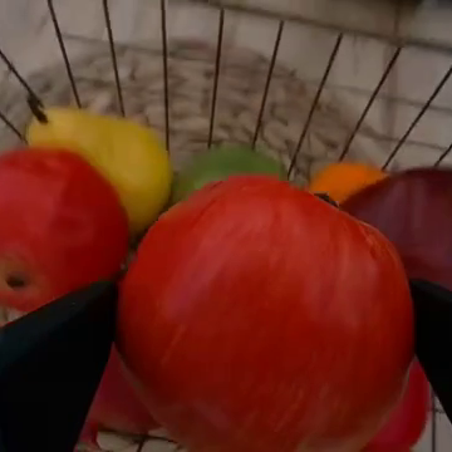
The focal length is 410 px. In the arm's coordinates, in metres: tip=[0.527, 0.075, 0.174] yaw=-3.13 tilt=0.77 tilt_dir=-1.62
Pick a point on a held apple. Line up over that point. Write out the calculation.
Held apple: at (265, 328)
Spot straight below the gripper: (268, 300)
Gap right in the picture ~ -0.005 m
Gap up in the picture ~ -0.013 m
Picture right, in the arm's axes = (cos(yaw), sin(yaw)) = (cos(-3.13), sin(-3.13)) = (-1.000, -0.012)
Picture up, in the arm's axes = (-sin(yaw), cos(yaw)) = (0.012, -1.000)
Move = gap right * picture right + gap up * picture up = -0.005 * (-1.000, -0.012) + (-0.013) * (0.012, -1.000) = (0.005, 0.013) m
New position = tip + move = (0.527, 0.075) + (0.005, 0.013) = (0.532, 0.088) m
Length of the move = sqrt(0.005**2 + 0.013**2) = 0.014 m
Lined up already (within 0.02 m)? 0.014 < 0.02, so yes
